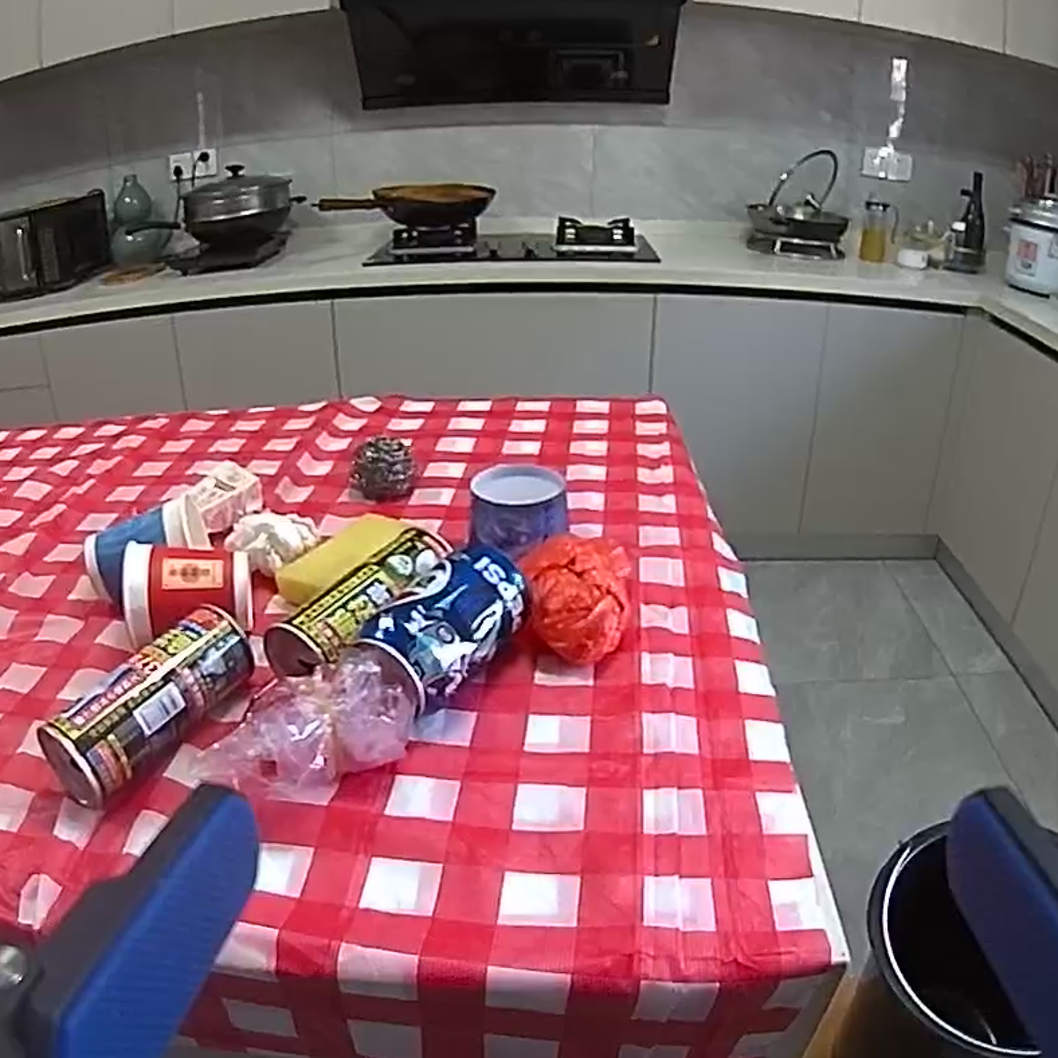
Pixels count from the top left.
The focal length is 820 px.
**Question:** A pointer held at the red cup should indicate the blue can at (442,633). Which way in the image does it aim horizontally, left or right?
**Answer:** right

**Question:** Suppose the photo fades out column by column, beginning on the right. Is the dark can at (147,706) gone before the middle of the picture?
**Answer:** no

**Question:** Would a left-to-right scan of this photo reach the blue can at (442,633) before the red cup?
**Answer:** no

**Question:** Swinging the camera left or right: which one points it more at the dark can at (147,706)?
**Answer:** left

